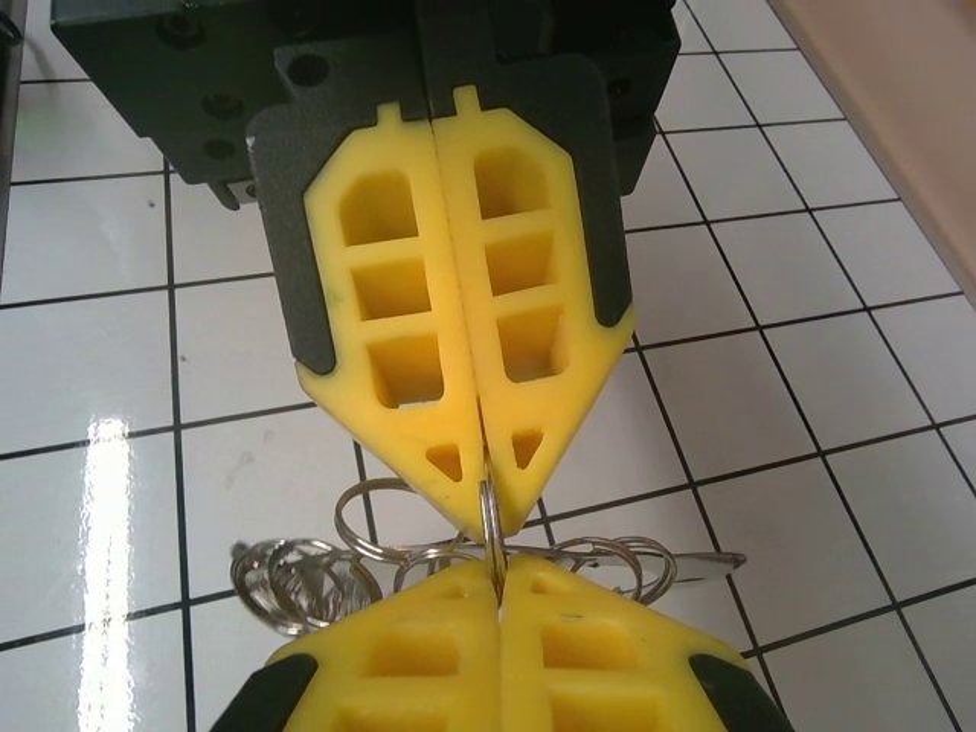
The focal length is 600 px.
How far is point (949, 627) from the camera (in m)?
0.36
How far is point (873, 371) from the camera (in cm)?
44.2
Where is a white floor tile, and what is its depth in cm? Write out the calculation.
Position in the image: (851, 389)
Edges: (819, 322), (876, 436)
Apparent size = √((876 - 819)² + (436 - 322)²) = 127 px
True size ≈ 9.3 cm
Depth = focal length × true size / apparent size = 600 × 9.3 / 127 = 43.9 cm
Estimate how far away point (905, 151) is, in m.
0.56
